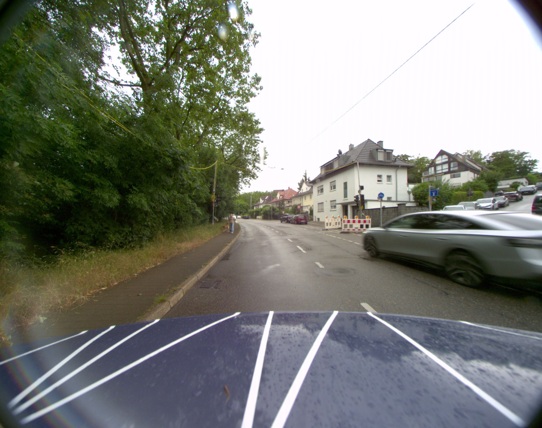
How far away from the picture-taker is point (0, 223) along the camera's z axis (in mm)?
3030

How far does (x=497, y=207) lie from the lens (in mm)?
24383

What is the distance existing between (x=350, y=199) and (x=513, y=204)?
25.8 meters

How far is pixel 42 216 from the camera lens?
4.00 meters

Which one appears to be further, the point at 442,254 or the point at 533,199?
the point at 533,199

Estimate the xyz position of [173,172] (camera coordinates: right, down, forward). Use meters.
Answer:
(-3.08, -1.37, 5.96)

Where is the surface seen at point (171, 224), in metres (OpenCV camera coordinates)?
(-5.31, 0.43, 10.08)

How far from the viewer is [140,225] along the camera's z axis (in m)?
6.61

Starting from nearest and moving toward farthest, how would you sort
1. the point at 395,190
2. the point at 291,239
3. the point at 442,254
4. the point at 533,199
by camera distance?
the point at 442,254 → the point at 291,239 → the point at 533,199 → the point at 395,190

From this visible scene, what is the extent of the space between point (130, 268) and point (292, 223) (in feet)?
87.9

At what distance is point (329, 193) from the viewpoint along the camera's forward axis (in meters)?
30.2

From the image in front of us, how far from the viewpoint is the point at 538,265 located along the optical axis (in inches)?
107

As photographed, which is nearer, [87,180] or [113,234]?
[87,180]

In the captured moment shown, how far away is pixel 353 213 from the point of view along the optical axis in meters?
23.4

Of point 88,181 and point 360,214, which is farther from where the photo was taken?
point 360,214

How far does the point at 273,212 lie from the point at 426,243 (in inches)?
1994

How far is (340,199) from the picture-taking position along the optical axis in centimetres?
2710

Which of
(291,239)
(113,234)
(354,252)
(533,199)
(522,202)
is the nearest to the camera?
(113,234)

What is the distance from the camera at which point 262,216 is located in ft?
238

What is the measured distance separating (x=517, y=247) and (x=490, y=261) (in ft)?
1.42

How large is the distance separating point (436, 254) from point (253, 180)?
1089 inches

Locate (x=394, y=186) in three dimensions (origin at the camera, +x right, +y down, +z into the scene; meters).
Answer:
(16.02, -3.91, 24.93)

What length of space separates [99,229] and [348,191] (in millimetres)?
24981
